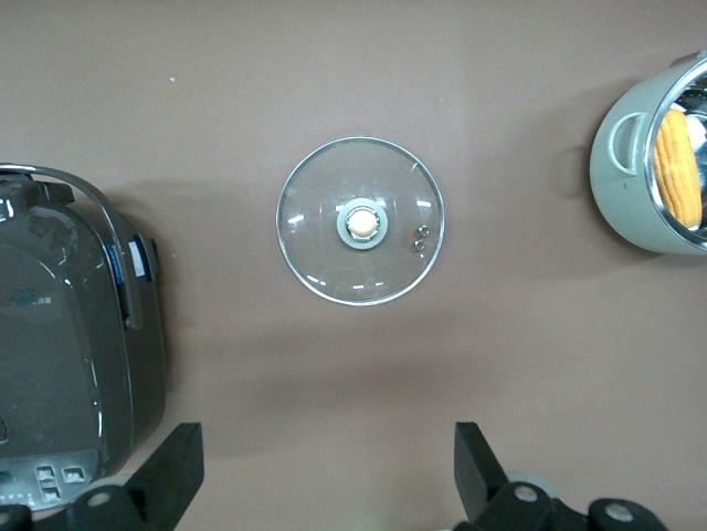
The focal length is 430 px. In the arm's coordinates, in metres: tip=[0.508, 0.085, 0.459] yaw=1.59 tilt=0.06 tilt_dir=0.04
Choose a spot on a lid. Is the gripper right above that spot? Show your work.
Lid: pixel (359, 221)
Spot straight below the gripper: (349, 266)
Offset right in the picture ≈ 0.016 m
Offset up in the picture ≈ 0.066 m
Picture right, in the arm's axes = (cos(yaw), sin(yaw)) = (cos(1.59), sin(1.59)) = (-0.019, 1.000)
Picture up, in the arm's axes = (-sin(yaw), cos(yaw)) = (-1.000, -0.019)
Move = offset right · picture right + offset up · picture up = 0.016 · (-0.019, 1.000) + 0.066 · (-1.000, -0.019) = (-0.066, 0.015) m
Target = tip + move = (0.508, 0.085) + (-0.066, 0.015) = (0.442, 0.100) m
Length of the move = √((-0.066)² + 0.015²) = 0.068 m
Lined up (within 0.02 m)? 0.068 ≥ 0.02, so no
